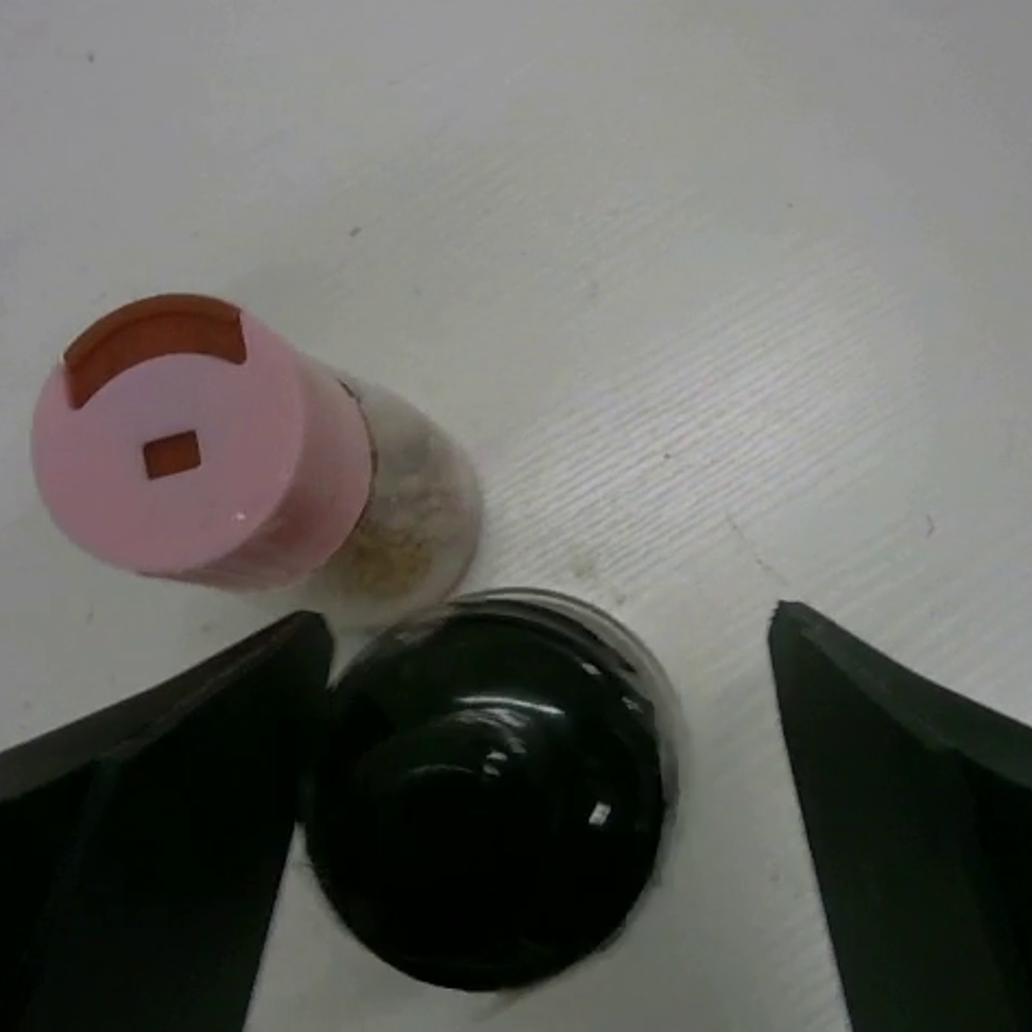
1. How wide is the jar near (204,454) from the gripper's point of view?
~42 mm
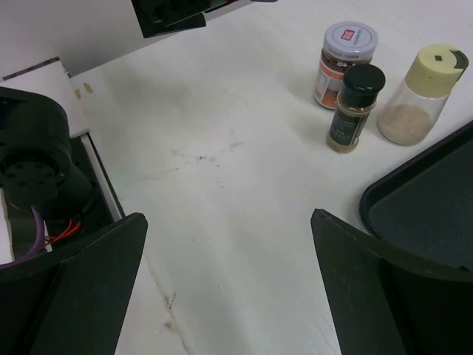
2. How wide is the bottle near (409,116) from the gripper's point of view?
~52 mm
